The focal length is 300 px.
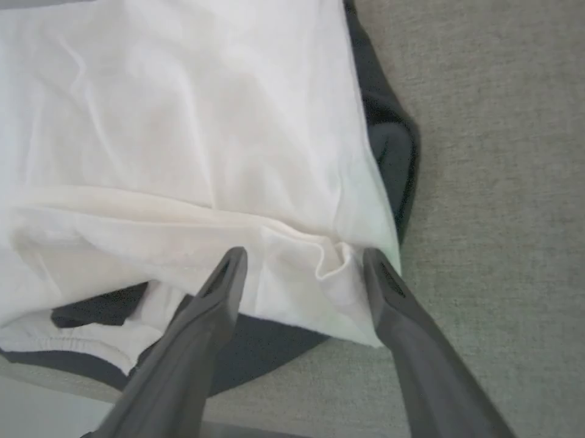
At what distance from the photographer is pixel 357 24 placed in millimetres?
128

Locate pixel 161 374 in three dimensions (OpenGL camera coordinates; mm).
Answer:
(-27, -32, -63)

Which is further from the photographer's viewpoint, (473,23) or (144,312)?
(144,312)

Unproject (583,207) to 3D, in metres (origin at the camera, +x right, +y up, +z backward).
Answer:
(0.103, 0.004, -0.098)

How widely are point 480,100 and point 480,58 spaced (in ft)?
0.057

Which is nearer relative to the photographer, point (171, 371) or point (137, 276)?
point (171, 371)

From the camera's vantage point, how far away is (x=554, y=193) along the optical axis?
0.101m

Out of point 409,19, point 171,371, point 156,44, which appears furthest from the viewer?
point 156,44

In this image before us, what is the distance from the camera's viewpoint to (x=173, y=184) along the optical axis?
13.4 centimetres

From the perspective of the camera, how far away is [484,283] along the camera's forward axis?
0.354 ft

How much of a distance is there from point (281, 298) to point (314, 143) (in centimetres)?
6.2

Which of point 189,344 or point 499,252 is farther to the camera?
point 499,252

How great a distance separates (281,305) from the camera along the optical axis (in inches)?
4.51

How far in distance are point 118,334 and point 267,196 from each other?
11.5cm

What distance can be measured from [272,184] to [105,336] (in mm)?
129

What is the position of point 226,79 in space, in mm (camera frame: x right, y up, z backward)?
(-30, 63, -136)

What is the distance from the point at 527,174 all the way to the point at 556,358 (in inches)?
2.63

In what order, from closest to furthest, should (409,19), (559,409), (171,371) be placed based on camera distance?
(171,371) < (559,409) < (409,19)

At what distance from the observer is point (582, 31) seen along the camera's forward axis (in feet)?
0.335

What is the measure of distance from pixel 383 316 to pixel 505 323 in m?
0.059

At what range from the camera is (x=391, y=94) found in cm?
12.0

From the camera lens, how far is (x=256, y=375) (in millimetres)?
138

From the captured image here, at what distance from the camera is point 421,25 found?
0.122 m
